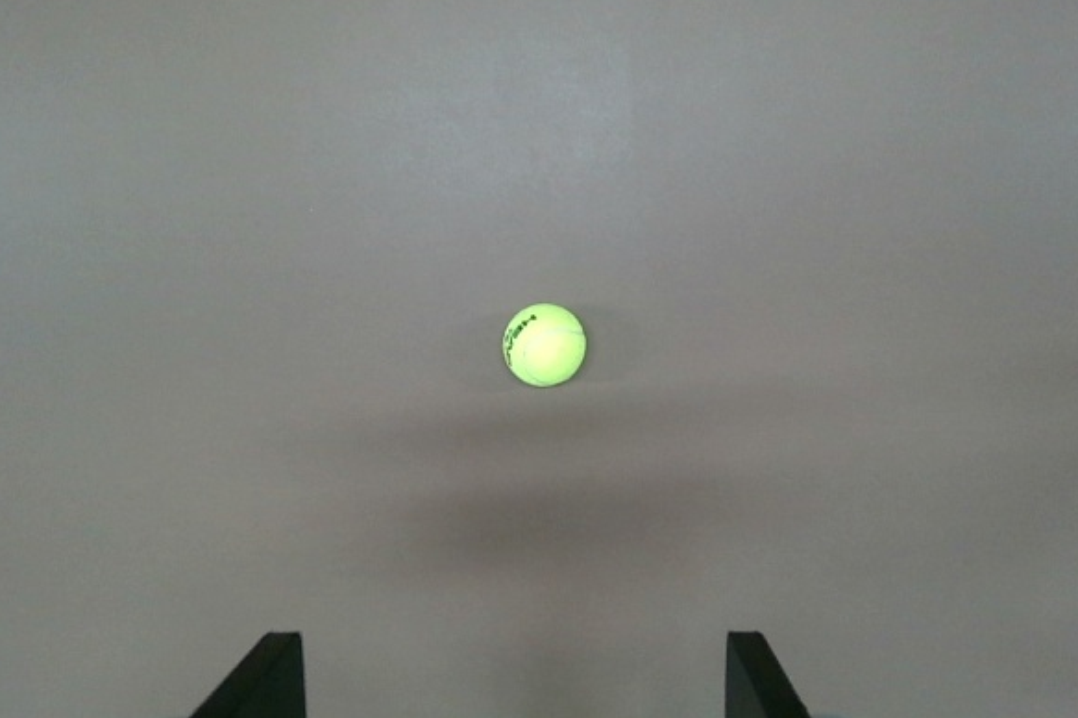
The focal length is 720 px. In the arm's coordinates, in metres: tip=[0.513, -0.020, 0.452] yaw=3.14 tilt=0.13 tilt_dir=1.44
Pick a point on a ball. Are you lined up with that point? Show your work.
Ball: pixel (546, 335)
Going straight down, the gripper lands at: (557, 341)
Offset right in the image: about -0.008 m
Offset up in the image: about 0.004 m
Image right, in the arm's axes = (cos(yaw), sin(yaw)) = (cos(3.14), sin(3.14)) = (-1.000, 0.002)
Image up, in the arm's axes = (-sin(yaw), cos(yaw)) = (-0.002, -1.000)
Move = offset right * image right + offset up * image up = -0.008 * (-1.000, 0.002) + 0.004 * (-0.002, -1.000) = (0.008, -0.004) m
New position = tip + move = (0.513, -0.020) + (0.008, -0.004) = (0.521, -0.024) m
Length of the move = sqrt(0.008^2 + (-0.004)^2) = 0.009 m
Lined up (within 0.02 m)? 0.009 < 0.02, so yes
